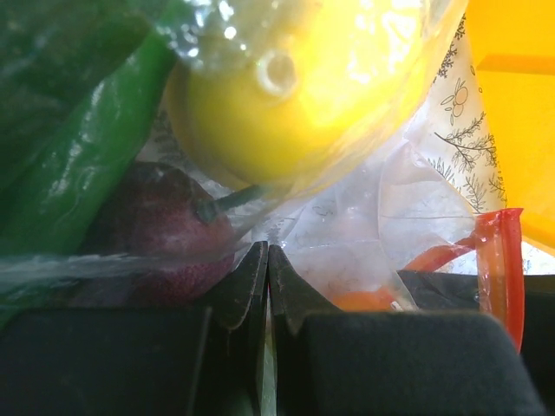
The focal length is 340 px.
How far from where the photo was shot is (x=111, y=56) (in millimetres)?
87

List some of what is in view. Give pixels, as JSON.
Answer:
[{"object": "yellow lemon", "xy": [295, 95]}]

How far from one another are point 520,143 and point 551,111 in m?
0.041

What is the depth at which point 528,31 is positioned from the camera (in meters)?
0.144

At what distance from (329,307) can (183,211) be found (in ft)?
0.253

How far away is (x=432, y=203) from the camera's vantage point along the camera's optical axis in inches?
8.54

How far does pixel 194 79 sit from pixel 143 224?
0.199 ft

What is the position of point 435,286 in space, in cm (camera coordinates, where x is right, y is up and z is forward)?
(8.6, -3.9, 17.6)

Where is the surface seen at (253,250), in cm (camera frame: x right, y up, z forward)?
(-0.7, -1.5, 13.3)

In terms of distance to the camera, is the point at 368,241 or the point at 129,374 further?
the point at 368,241

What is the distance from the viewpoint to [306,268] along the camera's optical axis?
0.611ft

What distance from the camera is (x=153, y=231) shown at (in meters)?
0.132

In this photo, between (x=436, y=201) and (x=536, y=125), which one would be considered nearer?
(x=536, y=125)

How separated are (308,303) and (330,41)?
0.225ft

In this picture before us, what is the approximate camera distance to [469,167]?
22.1cm

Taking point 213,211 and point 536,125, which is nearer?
point 213,211

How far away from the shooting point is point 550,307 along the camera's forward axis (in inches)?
5.63

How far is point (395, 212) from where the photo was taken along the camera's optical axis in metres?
0.204
